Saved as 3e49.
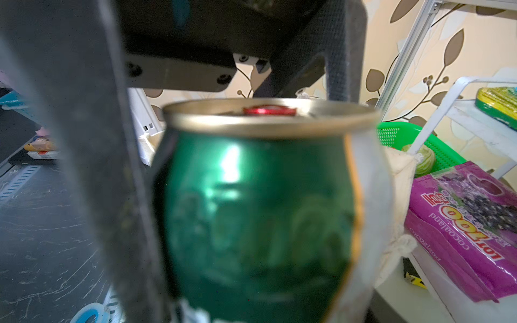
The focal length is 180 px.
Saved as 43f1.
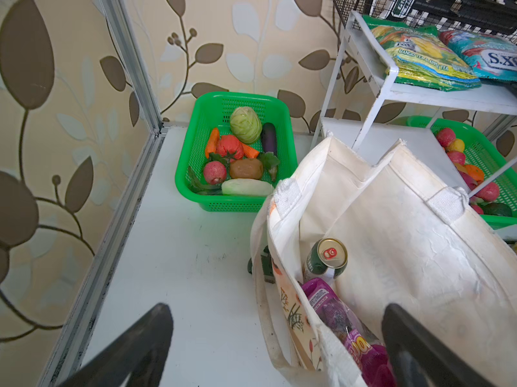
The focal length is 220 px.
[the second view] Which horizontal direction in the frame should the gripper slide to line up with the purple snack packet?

right

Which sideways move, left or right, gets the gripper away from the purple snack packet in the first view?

left

